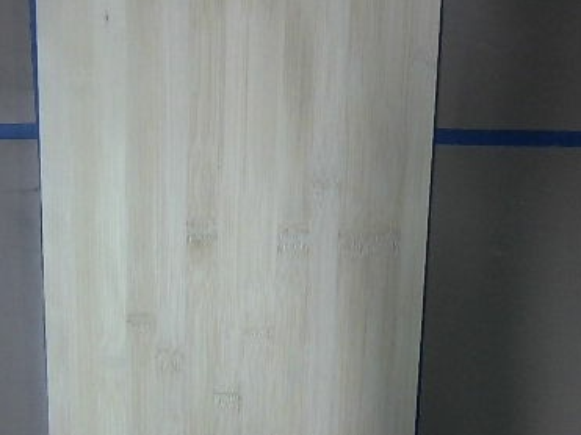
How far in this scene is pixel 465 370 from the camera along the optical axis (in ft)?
1.568

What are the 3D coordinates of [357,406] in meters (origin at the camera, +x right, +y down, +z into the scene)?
(0.044, 0.124, 0.477)

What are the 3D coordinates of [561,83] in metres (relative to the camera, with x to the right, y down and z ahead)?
(0.165, -0.082, 0.444)

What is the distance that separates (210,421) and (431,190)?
210mm

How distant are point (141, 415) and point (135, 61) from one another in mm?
230

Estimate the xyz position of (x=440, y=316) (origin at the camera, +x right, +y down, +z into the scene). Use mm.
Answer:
(98, 65, 472)

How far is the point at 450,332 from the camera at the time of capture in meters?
0.474

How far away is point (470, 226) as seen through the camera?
462mm

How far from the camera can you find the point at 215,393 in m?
0.478

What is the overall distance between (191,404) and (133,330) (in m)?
0.062

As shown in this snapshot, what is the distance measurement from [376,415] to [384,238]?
0.119m

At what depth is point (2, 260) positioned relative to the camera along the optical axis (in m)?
0.477

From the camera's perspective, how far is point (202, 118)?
44.8 cm

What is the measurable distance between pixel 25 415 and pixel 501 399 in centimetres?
32.1

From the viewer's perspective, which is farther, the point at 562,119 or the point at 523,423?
the point at 523,423

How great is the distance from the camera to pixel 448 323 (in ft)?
1.552

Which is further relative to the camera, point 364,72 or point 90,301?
point 90,301

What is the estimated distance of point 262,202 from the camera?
45.5cm

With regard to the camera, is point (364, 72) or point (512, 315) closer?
point (364, 72)

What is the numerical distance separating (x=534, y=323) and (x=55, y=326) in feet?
1.022

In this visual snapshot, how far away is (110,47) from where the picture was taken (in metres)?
0.444
